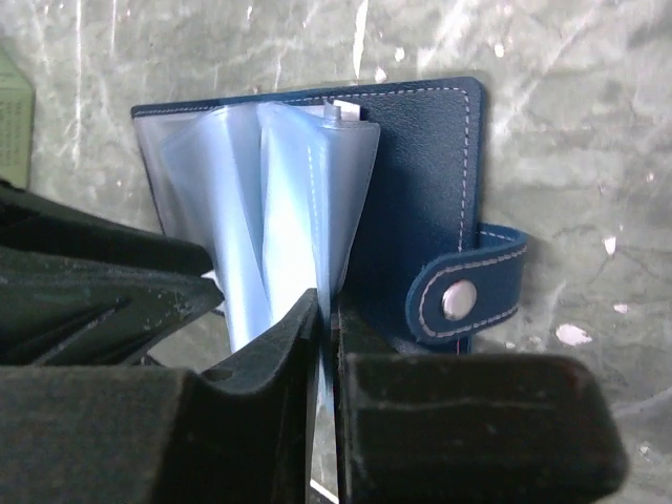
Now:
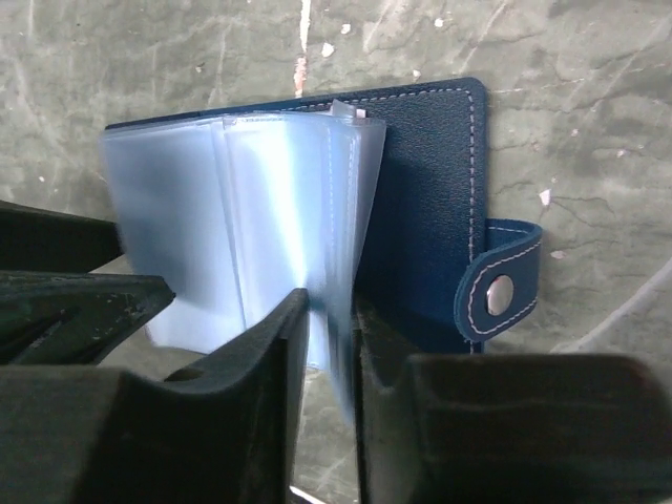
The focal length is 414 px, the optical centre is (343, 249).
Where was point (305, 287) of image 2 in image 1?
hidden
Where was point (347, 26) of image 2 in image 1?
[400, 52]
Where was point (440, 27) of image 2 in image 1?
[501, 57]
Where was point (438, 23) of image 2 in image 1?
[499, 52]
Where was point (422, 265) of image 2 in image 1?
moved
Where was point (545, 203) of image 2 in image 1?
[609, 251]
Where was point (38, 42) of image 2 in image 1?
[118, 60]
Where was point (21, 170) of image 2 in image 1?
[103, 174]
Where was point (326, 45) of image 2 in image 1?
[378, 71]
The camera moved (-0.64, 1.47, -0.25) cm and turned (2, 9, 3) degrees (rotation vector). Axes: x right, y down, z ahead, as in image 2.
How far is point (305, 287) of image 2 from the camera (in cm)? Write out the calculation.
Match in image 1: hidden, so can't triangulate
Estimated depth ≈ 15.0 cm
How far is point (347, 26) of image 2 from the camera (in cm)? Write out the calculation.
Match in image 1: (400, 52)
Lens distortion: small
Corrected for the turn = (400, 52) rotated by (-2, -9, -3) degrees = (325, 70)
Shift in y = 70 − 26 = 44 px
Pixels from centre = 70 − 249 = -179 px
Depth = (focal length × move down − pixels from centre × move ahead) / shift = (414 × 1.47 − (-179) × (-0.25)) / 44 = (608.58 − 44.75) / 44 = 563.83 / 44 = 12.8 cm
